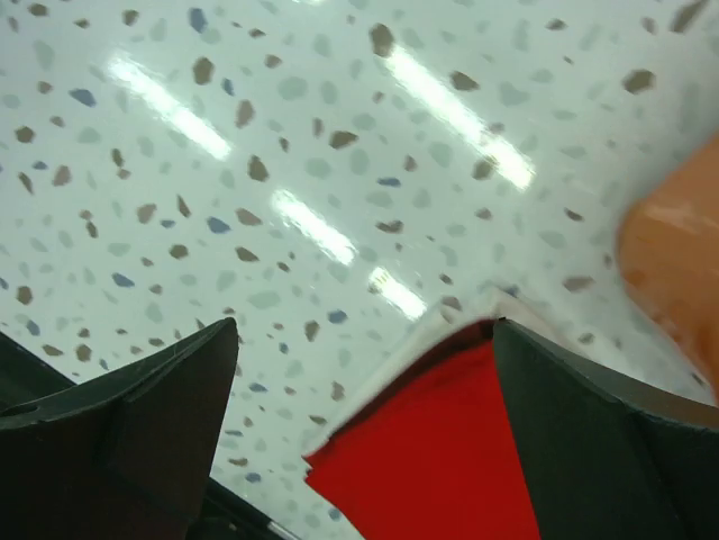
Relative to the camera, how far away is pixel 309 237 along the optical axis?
34.9 centimetres

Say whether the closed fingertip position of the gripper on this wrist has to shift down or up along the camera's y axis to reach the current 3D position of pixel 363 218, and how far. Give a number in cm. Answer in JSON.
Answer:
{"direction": "up", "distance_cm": 6.2}

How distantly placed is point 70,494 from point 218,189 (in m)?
0.302

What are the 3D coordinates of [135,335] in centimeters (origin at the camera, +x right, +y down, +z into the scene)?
(-20.8, 5.3, 39.2)

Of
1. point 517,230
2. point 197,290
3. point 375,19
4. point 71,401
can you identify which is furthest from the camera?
point 197,290

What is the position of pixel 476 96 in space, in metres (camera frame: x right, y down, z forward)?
(0.075, -0.125, 0.305)

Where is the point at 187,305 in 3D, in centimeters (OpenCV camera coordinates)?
(-15.6, 2.4, 37.8)

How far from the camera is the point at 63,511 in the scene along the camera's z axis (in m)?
0.067

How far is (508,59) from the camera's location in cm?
29.6

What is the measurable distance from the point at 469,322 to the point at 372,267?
86 millimetres

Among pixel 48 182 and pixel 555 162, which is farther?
pixel 48 182

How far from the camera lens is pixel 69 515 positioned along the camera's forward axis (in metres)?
0.069

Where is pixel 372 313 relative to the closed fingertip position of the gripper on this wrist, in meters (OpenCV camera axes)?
(0.005, 0.012, 0.216)

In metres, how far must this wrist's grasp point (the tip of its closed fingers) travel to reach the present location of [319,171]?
0.209

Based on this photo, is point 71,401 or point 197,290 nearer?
point 71,401

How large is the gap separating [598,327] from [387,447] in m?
0.197

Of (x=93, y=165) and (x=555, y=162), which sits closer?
(x=555, y=162)

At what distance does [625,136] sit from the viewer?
30.5 centimetres

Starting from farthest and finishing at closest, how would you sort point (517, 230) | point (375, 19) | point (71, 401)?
1. point (517, 230)
2. point (375, 19)
3. point (71, 401)

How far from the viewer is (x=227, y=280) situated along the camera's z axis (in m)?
0.367

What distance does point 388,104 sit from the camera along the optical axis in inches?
12.28

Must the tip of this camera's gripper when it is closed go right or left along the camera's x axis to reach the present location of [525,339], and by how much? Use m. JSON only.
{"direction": "right", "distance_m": 0.045}

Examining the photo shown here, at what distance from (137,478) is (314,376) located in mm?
308

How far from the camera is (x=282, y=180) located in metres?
0.336

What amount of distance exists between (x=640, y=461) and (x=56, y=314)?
1.498 ft

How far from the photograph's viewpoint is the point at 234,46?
30.8 cm

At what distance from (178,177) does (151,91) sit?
63 mm
